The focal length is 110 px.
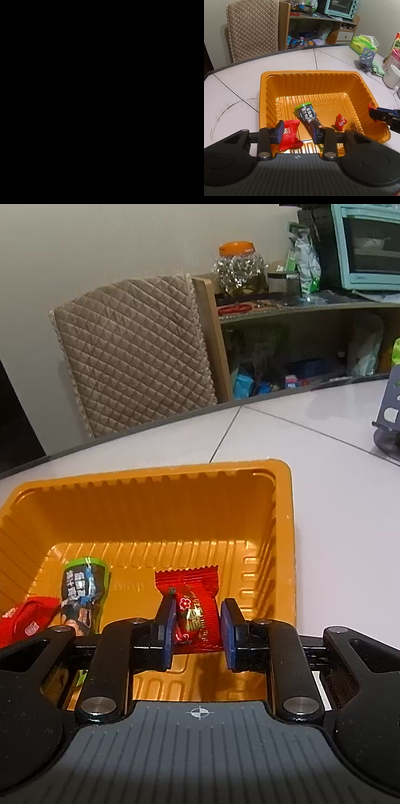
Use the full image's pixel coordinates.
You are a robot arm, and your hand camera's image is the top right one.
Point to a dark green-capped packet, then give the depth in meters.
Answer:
(304, 112), 0.253 meters

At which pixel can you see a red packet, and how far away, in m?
(290,138), 0.207 m

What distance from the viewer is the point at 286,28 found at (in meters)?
0.743

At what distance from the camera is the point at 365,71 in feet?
1.460

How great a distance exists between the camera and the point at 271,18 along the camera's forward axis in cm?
74.0

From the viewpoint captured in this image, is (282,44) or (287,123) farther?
(282,44)

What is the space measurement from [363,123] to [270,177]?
0.295 metres

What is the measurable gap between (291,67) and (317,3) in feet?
3.210

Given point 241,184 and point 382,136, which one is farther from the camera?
point 382,136

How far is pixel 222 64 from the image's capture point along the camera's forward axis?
1029 millimetres

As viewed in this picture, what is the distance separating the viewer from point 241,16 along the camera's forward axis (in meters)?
0.601

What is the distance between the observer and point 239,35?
0.710 meters

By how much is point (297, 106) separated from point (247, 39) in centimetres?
83.6

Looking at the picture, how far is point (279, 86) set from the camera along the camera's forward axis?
276 millimetres

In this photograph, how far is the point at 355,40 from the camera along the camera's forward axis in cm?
52.6

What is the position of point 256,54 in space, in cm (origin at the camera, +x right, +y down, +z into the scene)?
(-42.1, -39.7, 92.4)

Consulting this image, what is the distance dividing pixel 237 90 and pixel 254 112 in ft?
0.316

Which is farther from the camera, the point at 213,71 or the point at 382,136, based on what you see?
the point at 213,71

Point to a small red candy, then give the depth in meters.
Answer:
(340, 121), 0.255 meters

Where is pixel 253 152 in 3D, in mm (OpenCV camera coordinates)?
(-101, 116, 201)
